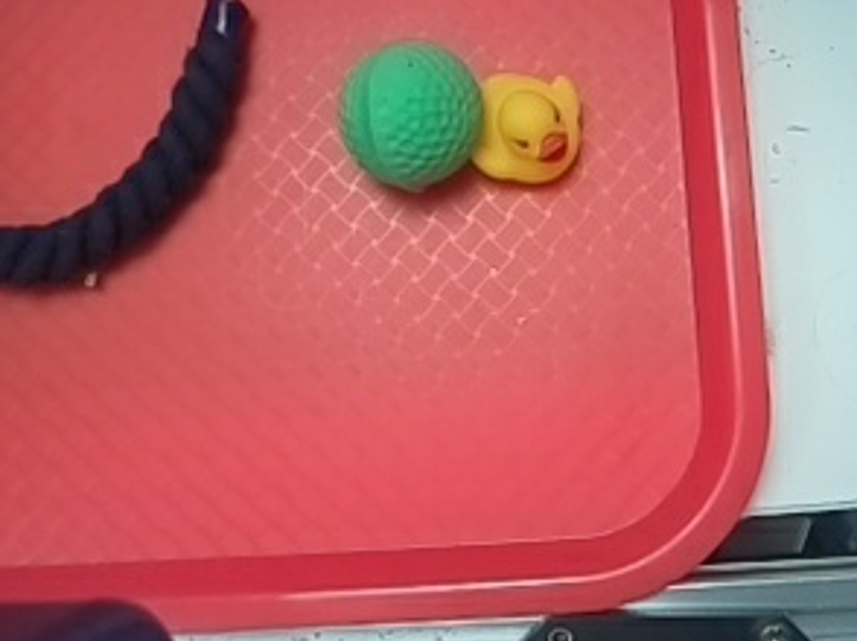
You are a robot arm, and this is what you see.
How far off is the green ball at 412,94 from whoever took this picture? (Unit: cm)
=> 26.1 cm
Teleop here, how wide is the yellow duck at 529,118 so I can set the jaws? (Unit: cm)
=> 2.8 cm
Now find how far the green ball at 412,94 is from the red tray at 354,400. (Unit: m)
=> 0.093 m
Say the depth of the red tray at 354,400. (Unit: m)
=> 0.290 m
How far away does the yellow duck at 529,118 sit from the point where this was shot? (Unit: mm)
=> 269 mm
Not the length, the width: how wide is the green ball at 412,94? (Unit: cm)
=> 4.0 cm
